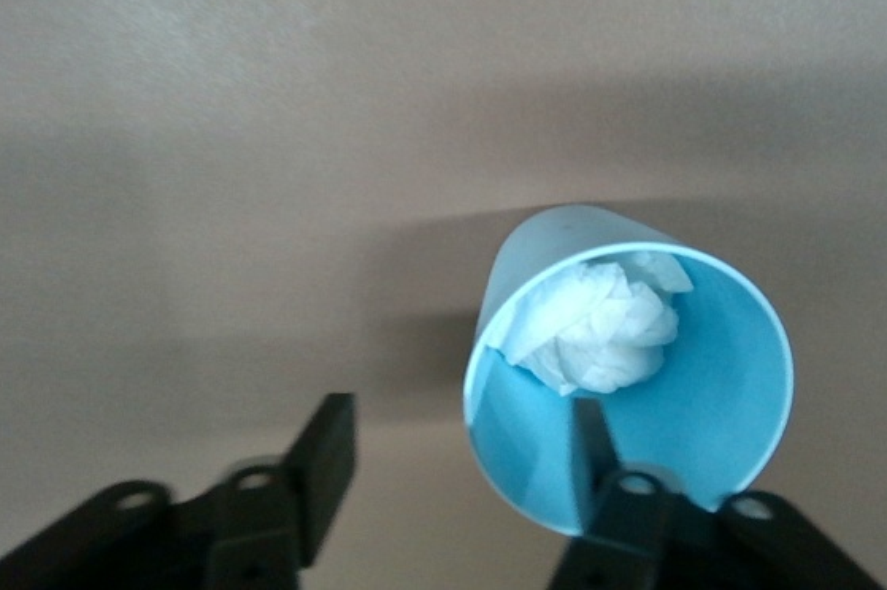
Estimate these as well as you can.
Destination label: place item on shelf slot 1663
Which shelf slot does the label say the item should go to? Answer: Slot 1663
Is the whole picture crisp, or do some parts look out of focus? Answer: The black gripper fingers near the bottom look blurry.
How far sideways must you move the gripper to be aligned with the cup near (686,370)? Answer: 65 millimetres to the right
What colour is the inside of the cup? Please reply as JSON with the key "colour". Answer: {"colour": "blue"}
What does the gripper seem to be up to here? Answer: It seems to be handling a cup with something crumpled inside, perhaps reaching to grasp it or having just dropped the item in.
Is the cup near (686,370) still farther away than 40 millimetres along the line the tool tip is pointing? Answer: No
